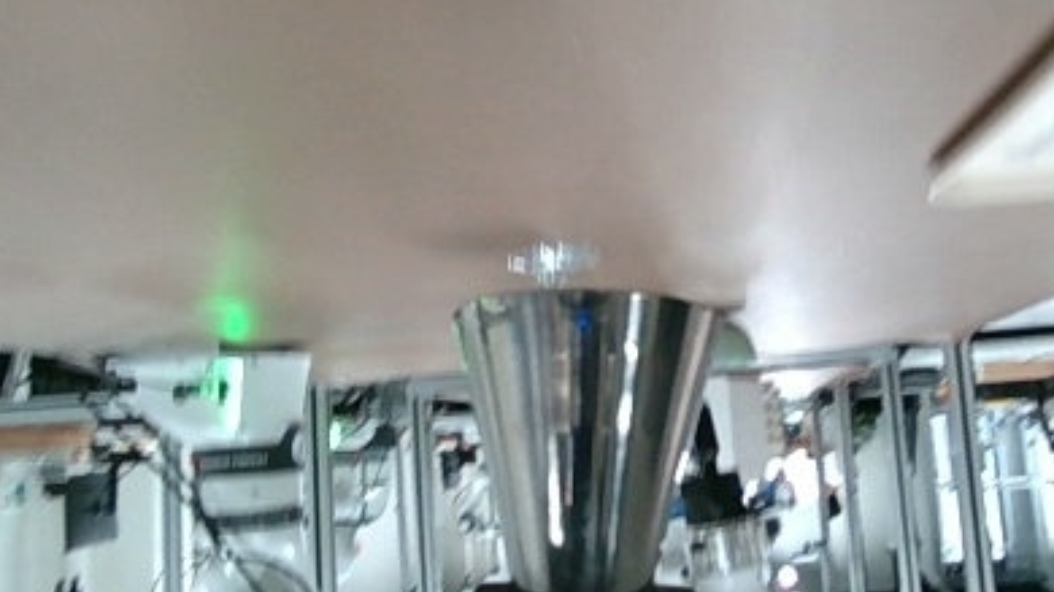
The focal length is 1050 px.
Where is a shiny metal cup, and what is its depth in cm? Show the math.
Location: (587, 379)
Endpoints: (518, 590), (595, 291)
Size in pixels = √((595 - 518)² + (590 - 291)²) = 309 px
Physical size ≈ 4.4 cm
Distance from the camera = focal length · physical size / size in pixels = 1050 · 4.4 / 309 = 15.0 cm
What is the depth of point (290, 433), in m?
1.244
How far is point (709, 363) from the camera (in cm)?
15.2
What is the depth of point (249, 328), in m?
1.051
